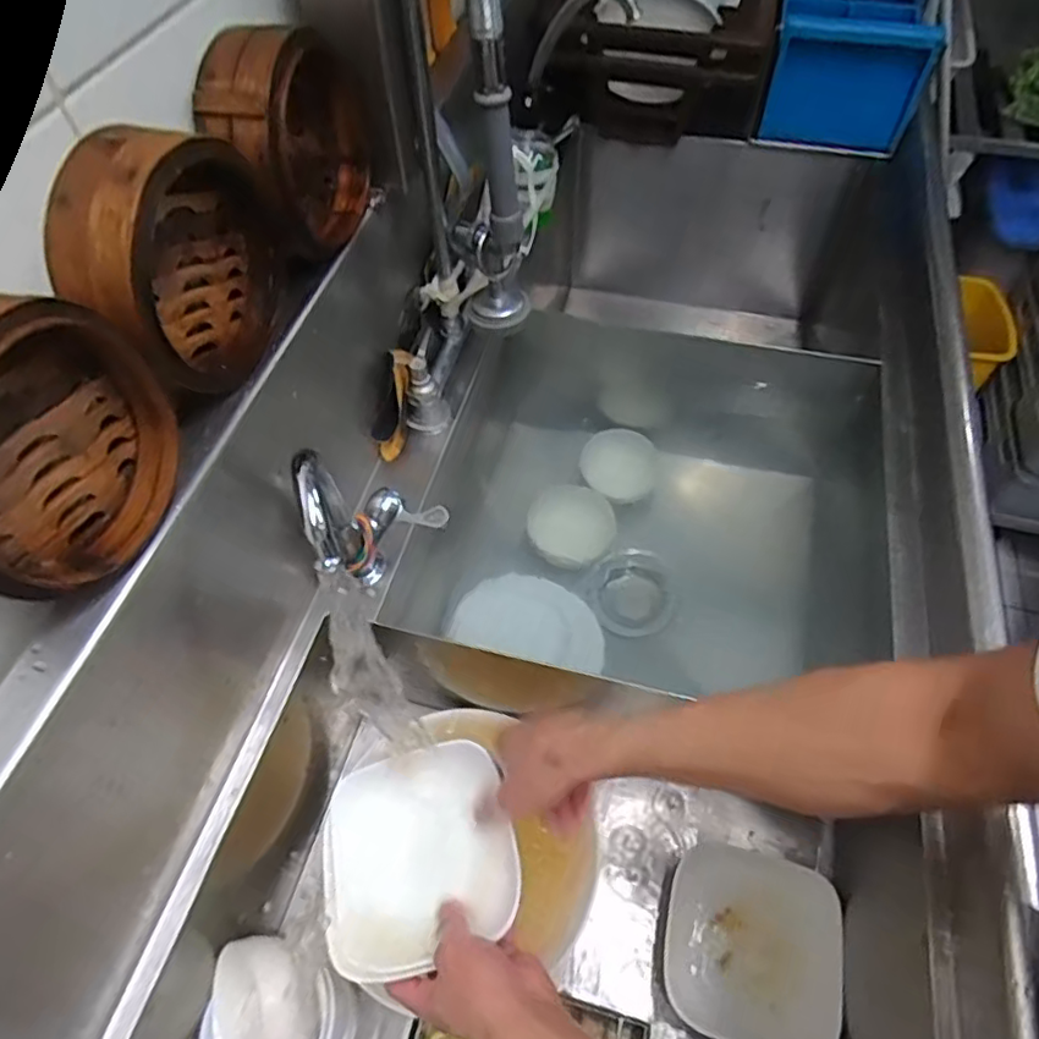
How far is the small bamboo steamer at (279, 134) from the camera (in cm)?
50.1
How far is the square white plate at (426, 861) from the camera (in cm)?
54.9
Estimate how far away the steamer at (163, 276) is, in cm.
42.5
